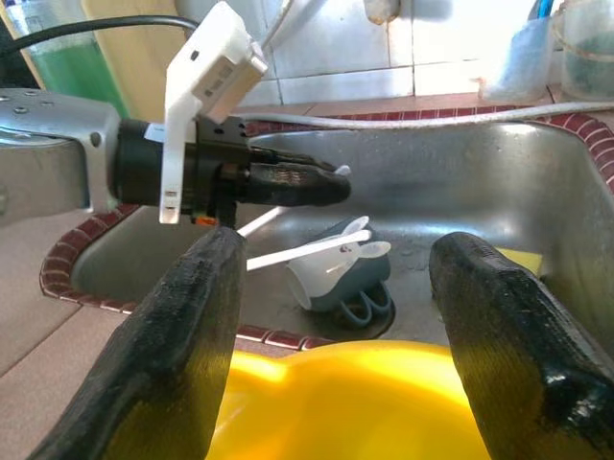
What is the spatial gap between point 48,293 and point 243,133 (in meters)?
0.178

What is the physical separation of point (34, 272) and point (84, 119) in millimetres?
172

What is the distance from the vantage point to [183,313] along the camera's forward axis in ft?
0.214

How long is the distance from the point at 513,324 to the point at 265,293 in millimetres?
415

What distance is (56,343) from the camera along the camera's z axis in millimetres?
221

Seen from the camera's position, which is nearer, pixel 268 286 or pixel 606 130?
pixel 606 130

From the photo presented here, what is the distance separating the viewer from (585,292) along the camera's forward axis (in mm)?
292

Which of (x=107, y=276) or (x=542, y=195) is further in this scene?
(x=542, y=195)

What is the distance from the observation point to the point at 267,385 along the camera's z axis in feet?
0.317

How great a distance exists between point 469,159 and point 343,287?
0.659 ft

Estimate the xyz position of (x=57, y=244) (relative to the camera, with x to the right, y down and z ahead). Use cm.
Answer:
(-20.9, 1.7, 32.1)

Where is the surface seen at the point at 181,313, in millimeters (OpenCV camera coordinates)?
(-21, 15, 65)

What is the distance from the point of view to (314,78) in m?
0.536

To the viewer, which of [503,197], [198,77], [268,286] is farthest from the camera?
[268,286]

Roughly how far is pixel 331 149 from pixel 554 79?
0.825 ft

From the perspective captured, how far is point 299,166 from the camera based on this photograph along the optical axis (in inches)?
9.64

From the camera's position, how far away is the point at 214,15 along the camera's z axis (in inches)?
6.79

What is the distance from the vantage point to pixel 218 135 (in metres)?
0.204

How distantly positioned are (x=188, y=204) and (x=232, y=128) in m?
0.049

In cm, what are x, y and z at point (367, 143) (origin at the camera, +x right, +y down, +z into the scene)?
(7.4, -9.9, 46.2)

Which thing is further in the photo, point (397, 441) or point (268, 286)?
point (268, 286)

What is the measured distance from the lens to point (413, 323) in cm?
39.1

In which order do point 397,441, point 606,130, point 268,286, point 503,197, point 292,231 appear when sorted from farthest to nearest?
1. point 292,231
2. point 268,286
3. point 503,197
4. point 606,130
5. point 397,441
